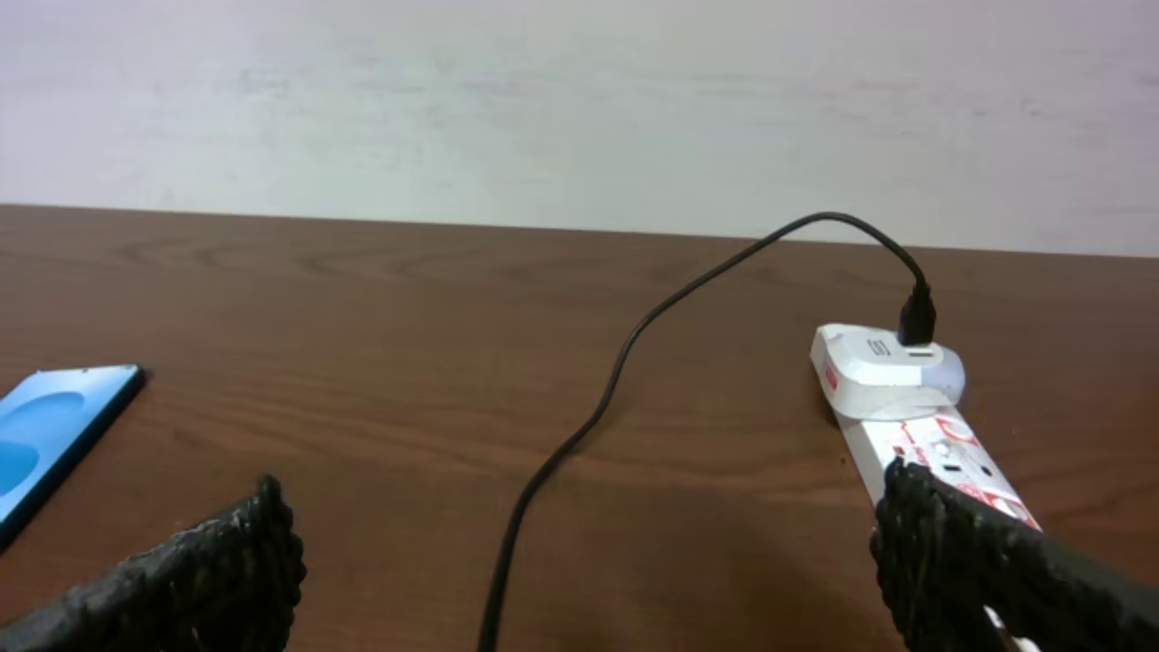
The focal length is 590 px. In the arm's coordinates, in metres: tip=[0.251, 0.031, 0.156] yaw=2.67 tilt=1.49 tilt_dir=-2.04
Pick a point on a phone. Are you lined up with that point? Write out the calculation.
Phone: at (62, 406)
Where the gripper would land if it went straight down: below the image
Offset right in the image: about -0.322 m
Offset up in the image: about 0.225 m
Image right, in the arm's axes = (cos(yaw), sin(yaw)) = (cos(2.67), sin(2.67)) = (-0.891, 0.454)
Image up, in the arm's axes = (-sin(yaw), cos(yaw)) = (-0.454, -0.891)
Move = offset right * image right + offset up * image up = -0.322 * (-0.891, 0.454) + 0.225 * (-0.454, -0.891) = (0.185, -0.347) m
New position = tip + move = (0.251, 0.031) + (0.185, -0.347) = (0.436, -0.316) m
Length of the move = sqrt(0.185^2 + (-0.347)^2) = 0.393 m
Lined up (within 0.02 m)? 0.393 >= 0.02, so no
